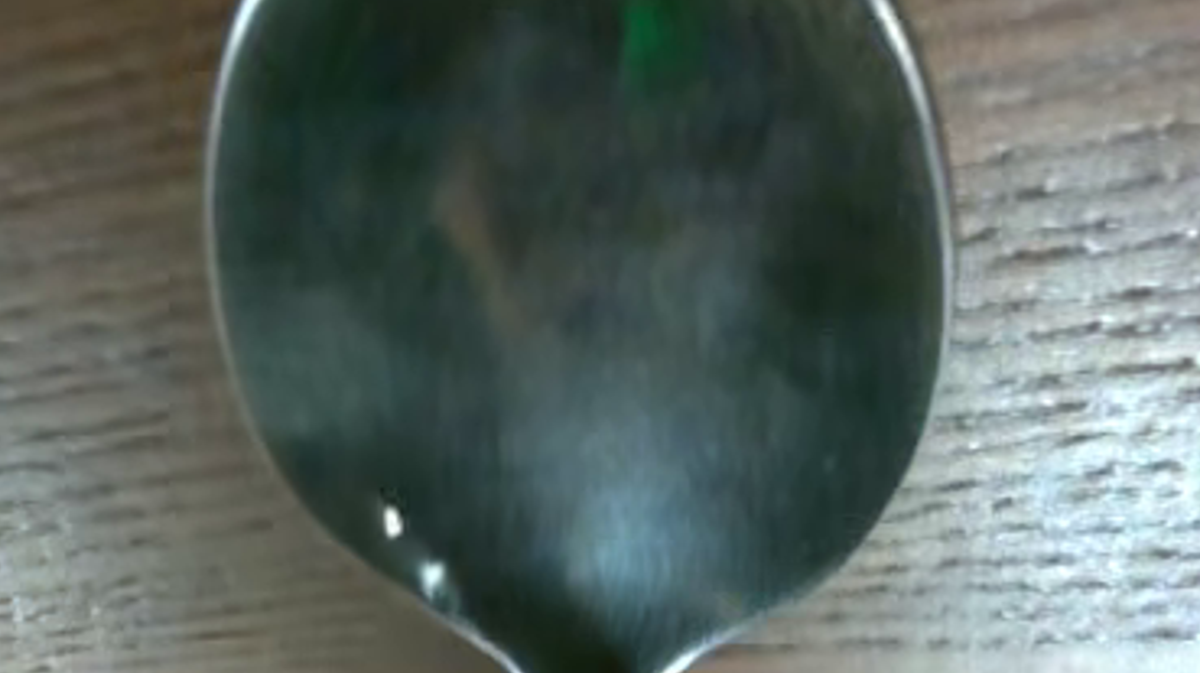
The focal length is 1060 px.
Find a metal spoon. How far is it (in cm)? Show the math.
Position in the image: (580, 248)
Opposite edges: (245, 396), (928, 396)
Apparent size = 928 − 245 = 683 px
Actual size ≈ 4.8 cm
Distance from the camera = focal length × actual size / apparent size = 1060 × 4.8 / 683 = 7.4 cm
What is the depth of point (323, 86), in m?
0.066
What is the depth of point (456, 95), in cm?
6.6
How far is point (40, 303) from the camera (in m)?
0.074
